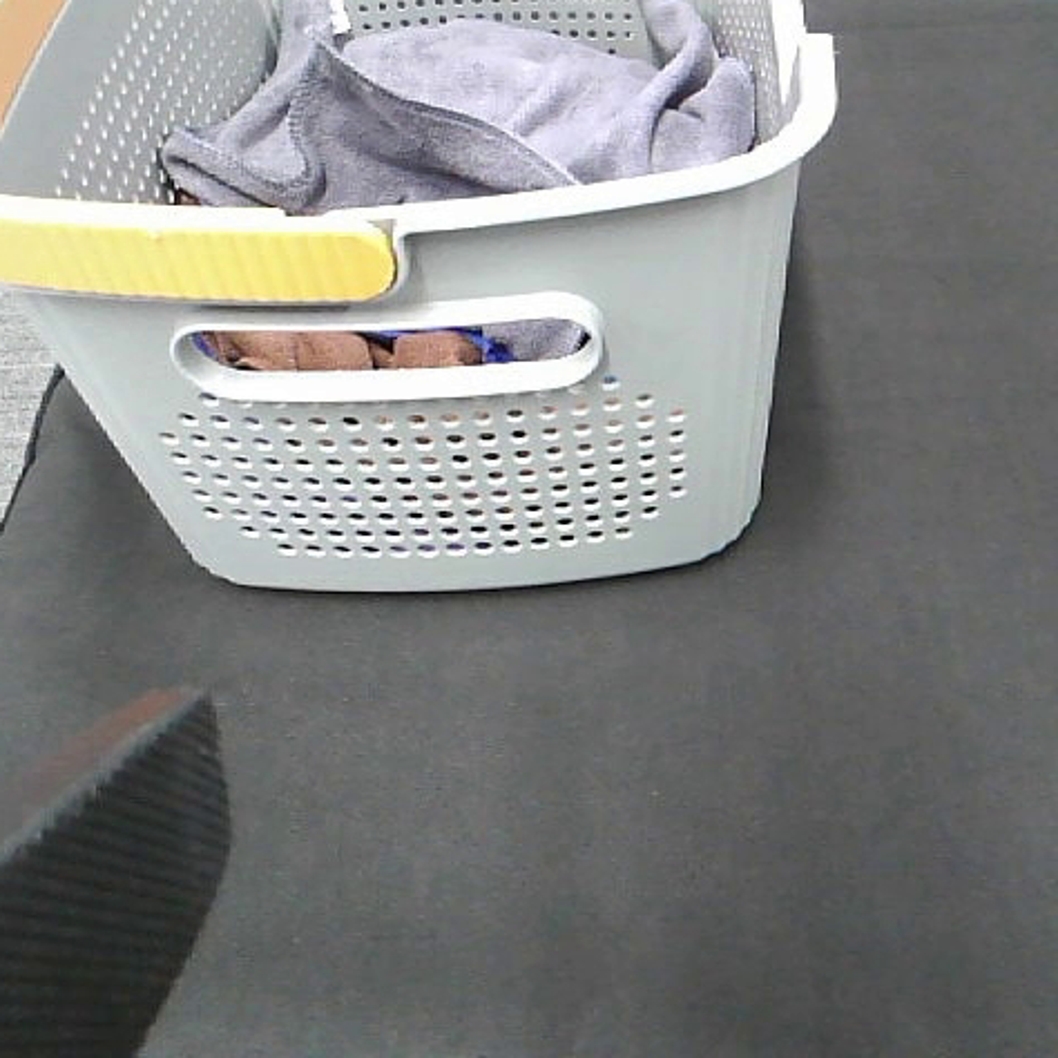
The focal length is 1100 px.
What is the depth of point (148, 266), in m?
0.281
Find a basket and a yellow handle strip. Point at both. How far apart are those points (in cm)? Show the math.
Basket: at (463, 467), depth ~ 36.2 cm
Yellow handle strip: at (175, 253), depth ~ 27.8 cm
Gap in the image plane ~ 7.8 cm
Depth gap = 36.2 - 27.8 = 8.4 cm
Distance = sqrt(gap in the image plane**2 + depth gap**2) = sqrt(7.8**2 + 8.4**2) = 11.5 cm
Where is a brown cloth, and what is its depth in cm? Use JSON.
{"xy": [320, 351], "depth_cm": 43.8}
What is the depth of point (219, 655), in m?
0.417
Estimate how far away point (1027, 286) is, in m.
0.542
